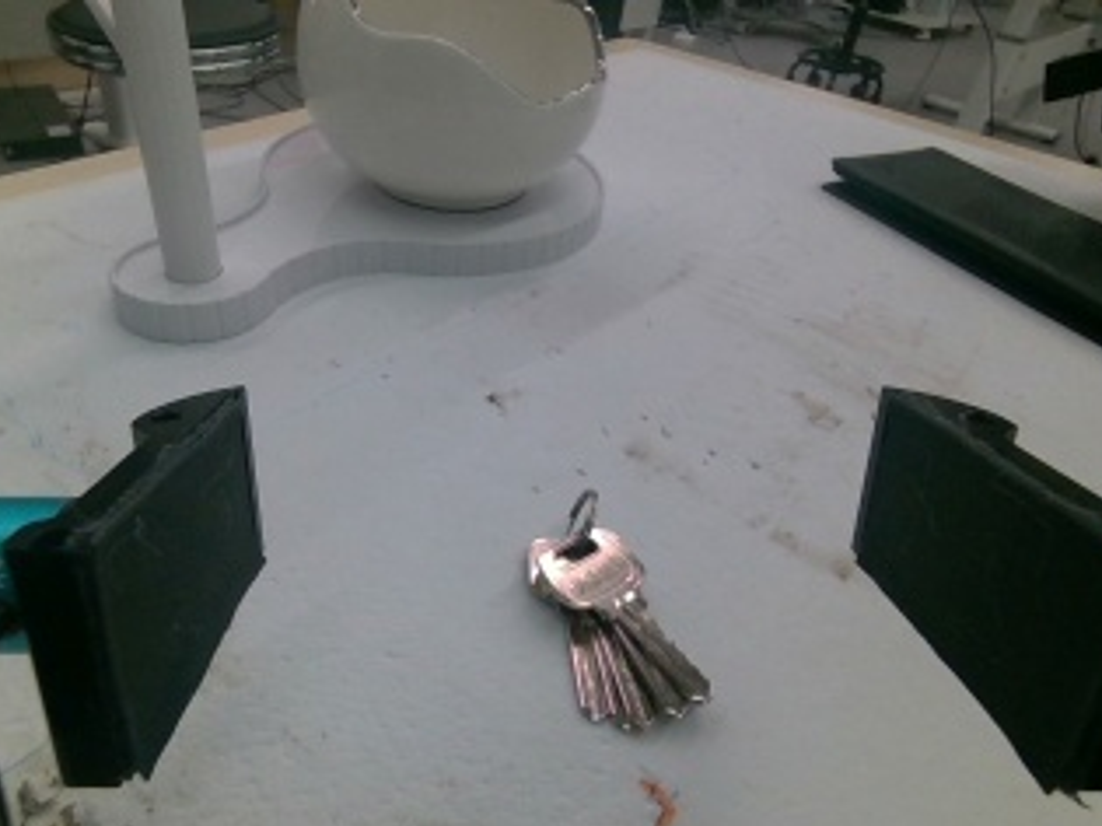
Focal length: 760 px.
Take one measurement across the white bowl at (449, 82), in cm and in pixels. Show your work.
Physical size ~ 11.8 cm
Edges: (309, 105), (596, 105)
Size in pixels = 596 - 309 = 287 px
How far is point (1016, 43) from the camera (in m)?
2.580
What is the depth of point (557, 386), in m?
0.269
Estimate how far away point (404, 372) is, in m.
0.266
